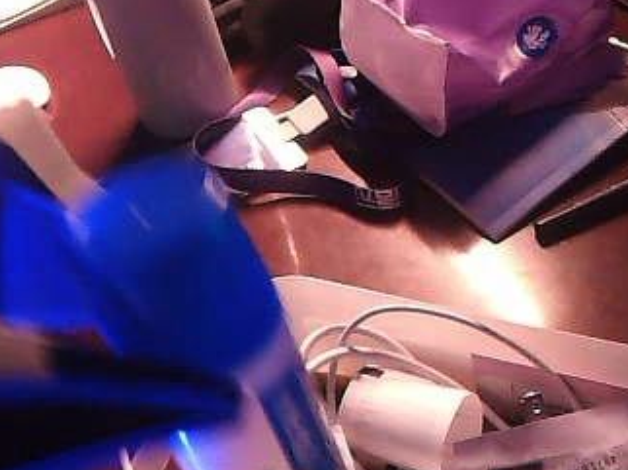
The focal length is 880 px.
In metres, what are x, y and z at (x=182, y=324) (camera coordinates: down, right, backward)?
(0.020, -0.029, -0.203)

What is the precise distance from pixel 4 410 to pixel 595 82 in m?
0.403

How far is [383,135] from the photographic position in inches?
20.03

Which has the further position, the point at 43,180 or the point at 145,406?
the point at 43,180

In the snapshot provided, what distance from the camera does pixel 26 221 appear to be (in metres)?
0.247

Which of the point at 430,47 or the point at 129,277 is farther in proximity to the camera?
the point at 430,47

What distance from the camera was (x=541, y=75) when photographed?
0.478 meters

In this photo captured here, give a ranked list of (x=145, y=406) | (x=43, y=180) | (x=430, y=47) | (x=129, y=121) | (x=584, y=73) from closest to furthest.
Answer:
(x=145, y=406), (x=43, y=180), (x=430, y=47), (x=584, y=73), (x=129, y=121)

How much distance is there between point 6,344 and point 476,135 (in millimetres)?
344

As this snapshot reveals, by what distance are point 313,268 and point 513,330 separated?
0.164 m

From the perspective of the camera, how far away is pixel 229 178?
20.22 inches

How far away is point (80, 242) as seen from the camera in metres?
0.207

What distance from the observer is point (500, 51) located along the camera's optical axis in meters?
0.466

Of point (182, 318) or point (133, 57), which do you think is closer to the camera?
point (182, 318)

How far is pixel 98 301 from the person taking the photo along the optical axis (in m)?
0.207

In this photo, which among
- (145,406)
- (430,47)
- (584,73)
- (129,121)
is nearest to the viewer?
(145,406)

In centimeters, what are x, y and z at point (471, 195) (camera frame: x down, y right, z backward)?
(-2.1, 8.4, -47.0)

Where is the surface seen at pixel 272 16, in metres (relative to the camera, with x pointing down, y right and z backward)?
(-0.142, -0.028, -0.570)

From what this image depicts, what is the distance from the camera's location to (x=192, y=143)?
54.2 cm

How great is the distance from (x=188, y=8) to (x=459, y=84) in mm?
161

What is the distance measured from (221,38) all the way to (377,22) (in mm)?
113

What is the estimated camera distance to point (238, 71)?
1.911 feet

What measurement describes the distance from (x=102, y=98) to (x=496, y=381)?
0.375 meters
